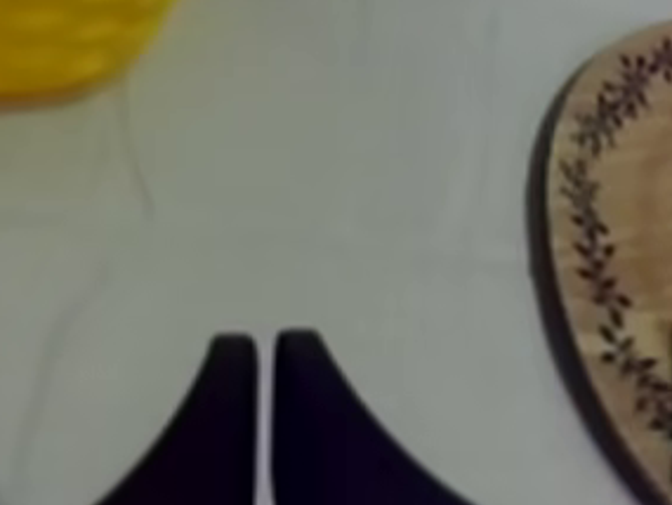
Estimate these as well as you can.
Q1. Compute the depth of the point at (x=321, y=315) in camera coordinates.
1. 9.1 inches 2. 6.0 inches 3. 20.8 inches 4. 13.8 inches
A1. 4

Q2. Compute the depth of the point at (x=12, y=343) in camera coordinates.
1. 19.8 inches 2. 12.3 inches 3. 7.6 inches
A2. 2

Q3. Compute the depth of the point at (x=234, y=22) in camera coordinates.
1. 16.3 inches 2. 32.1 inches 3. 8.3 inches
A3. 1

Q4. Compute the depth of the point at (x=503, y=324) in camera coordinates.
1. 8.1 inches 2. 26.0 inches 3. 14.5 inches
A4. 3

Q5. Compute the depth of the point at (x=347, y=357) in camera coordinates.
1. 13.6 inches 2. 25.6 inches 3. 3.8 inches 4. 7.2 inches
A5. 1

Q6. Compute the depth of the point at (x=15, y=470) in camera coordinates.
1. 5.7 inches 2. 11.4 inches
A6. 2

